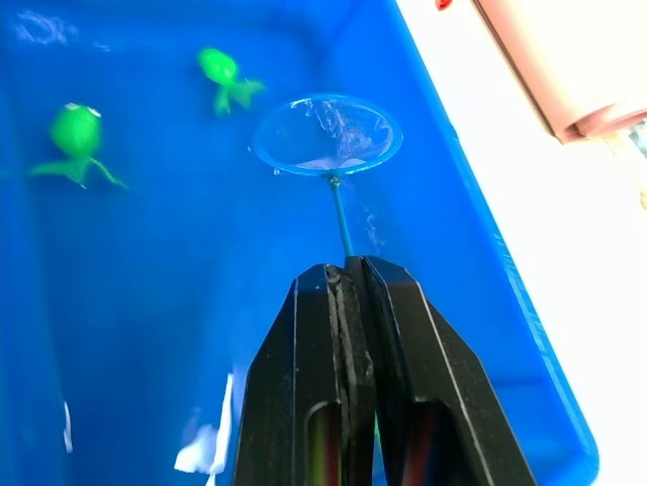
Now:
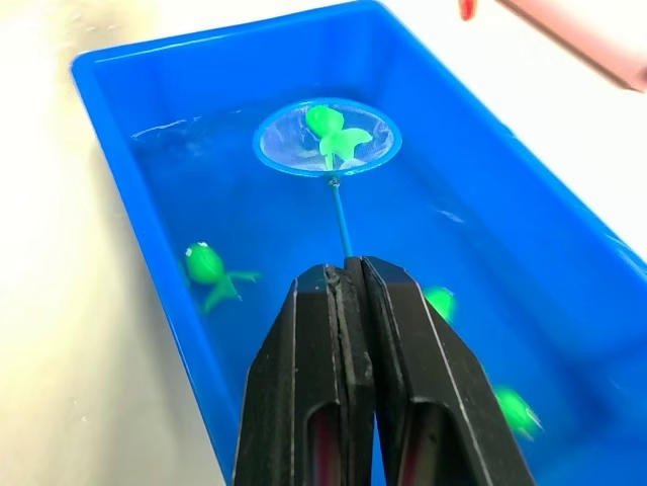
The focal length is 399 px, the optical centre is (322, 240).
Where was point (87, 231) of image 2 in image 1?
out of view
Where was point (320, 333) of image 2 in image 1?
on the gripper
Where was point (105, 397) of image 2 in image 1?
out of view
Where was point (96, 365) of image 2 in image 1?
out of view
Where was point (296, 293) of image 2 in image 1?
on the gripper
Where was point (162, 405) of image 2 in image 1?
out of view
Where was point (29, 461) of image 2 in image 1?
out of view
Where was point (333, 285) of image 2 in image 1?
on the gripper
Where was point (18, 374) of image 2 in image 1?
out of view
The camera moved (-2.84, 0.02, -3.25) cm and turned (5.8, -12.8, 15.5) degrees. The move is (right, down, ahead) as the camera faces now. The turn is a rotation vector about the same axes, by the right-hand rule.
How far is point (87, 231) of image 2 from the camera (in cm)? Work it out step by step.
Same point in image 1: out of view, so can't triangulate
Depth ≈ 22.6 cm
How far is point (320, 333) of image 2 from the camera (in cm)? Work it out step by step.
Same point in image 1: it moves with the camera, so can't triangulate
Depth ≈ 6.4 cm
